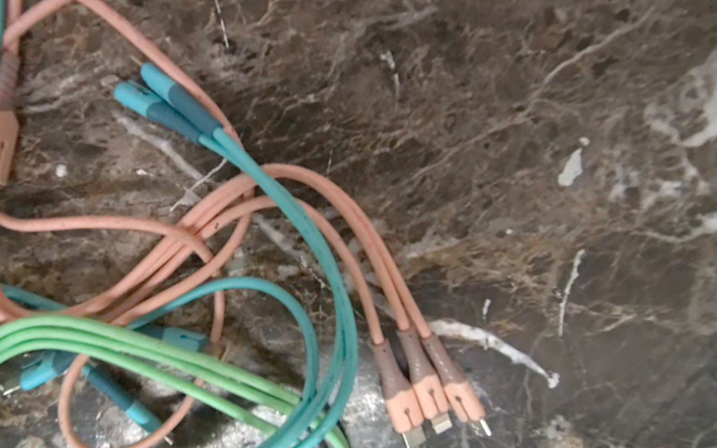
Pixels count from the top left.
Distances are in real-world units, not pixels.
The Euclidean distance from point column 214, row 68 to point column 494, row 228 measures 4 inches.
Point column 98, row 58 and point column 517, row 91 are 5 inches apart.
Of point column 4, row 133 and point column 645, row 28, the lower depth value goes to point column 4, row 133.
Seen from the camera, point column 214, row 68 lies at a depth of 5 inches.
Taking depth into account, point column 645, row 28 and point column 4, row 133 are 8 inches apart.
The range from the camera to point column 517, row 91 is 6 inches.
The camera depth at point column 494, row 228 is 6 inches.
